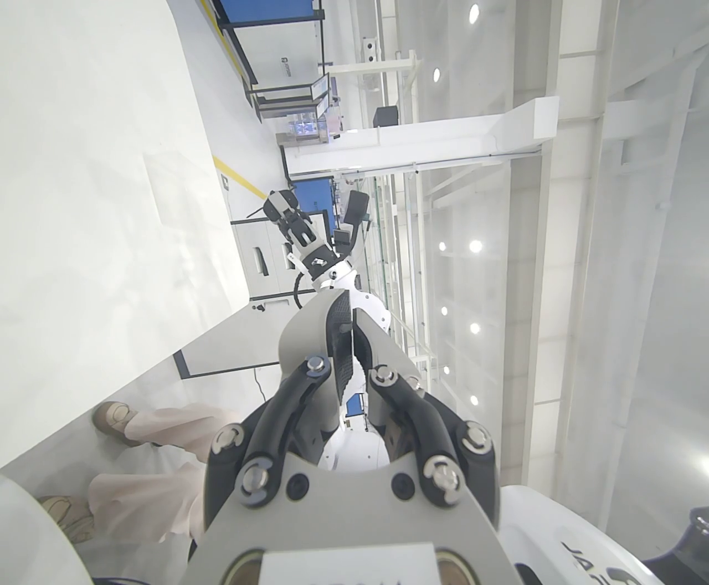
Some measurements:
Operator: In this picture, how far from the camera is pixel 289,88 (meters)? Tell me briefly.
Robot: 3.07 m.
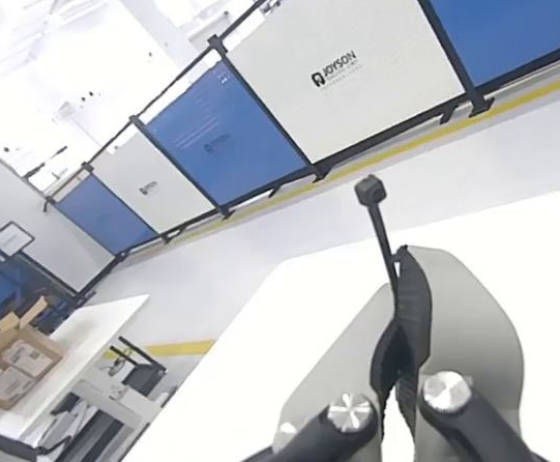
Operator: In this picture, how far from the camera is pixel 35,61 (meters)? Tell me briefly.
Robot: 5.33 m.
